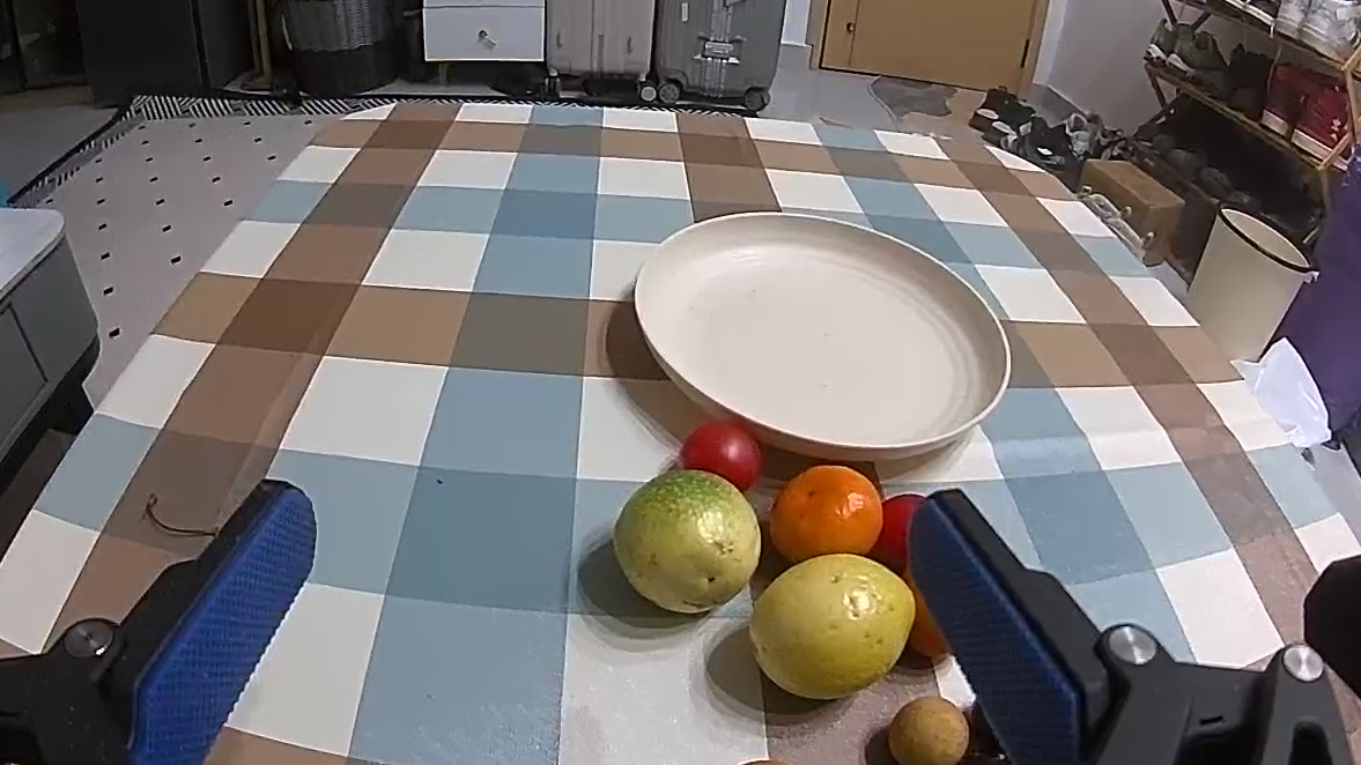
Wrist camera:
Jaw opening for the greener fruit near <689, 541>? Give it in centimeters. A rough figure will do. 5 cm.
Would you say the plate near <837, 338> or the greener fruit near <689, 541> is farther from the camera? The plate.
